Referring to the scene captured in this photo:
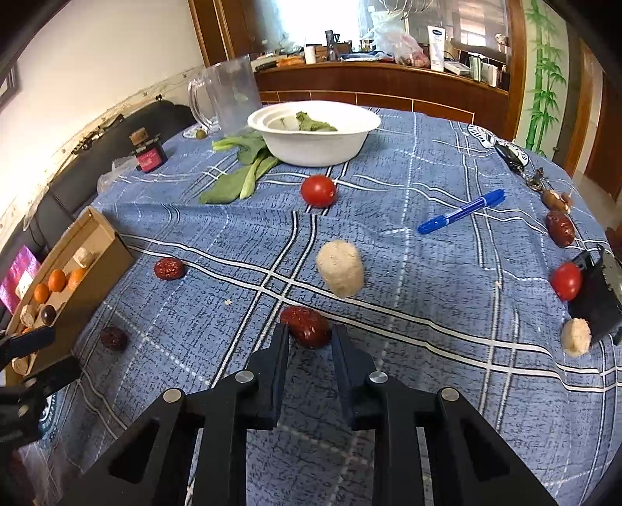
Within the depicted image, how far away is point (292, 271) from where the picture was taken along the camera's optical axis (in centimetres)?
16.7

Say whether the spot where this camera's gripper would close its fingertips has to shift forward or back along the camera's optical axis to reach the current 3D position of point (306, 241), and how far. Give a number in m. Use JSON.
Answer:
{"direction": "forward", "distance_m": 0.054}

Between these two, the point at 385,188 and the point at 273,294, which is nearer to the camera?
the point at 273,294

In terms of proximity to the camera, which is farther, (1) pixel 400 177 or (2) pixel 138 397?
(1) pixel 400 177

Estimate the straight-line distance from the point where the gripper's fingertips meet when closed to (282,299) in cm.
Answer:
3.4

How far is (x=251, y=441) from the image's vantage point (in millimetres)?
101

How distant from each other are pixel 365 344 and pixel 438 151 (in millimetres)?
268

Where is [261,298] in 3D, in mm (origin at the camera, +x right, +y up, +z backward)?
(-30, -20, -155)

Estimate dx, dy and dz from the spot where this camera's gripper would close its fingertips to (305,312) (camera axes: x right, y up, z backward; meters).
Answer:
(-0.002, 0.012, -0.003)

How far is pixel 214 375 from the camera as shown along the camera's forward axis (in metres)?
0.127

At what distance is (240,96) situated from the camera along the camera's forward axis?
0.283m

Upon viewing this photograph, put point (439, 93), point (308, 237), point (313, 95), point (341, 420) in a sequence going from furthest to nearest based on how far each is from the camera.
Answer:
point (313, 95)
point (439, 93)
point (308, 237)
point (341, 420)

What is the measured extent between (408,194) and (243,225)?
5.99 inches

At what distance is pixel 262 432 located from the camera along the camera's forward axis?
4.11 inches

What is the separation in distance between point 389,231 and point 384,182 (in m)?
0.083

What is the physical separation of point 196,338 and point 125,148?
4.152ft

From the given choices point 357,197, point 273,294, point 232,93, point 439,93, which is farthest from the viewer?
point 439,93

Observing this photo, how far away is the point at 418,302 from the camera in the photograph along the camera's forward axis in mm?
139

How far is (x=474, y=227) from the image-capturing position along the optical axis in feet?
0.553

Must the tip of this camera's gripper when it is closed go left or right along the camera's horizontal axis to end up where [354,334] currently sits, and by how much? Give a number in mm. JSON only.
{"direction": "right", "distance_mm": 26}

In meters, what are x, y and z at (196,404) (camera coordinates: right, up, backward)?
(-0.036, -0.044, -0.061)

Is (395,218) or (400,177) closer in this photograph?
(395,218)

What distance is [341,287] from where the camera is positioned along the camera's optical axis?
13.6 centimetres

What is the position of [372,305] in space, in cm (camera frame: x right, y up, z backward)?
(4.0, -2.3, -14.3)

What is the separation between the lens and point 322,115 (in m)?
0.274

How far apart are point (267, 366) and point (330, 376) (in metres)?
0.051

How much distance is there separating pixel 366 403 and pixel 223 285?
5.27 inches
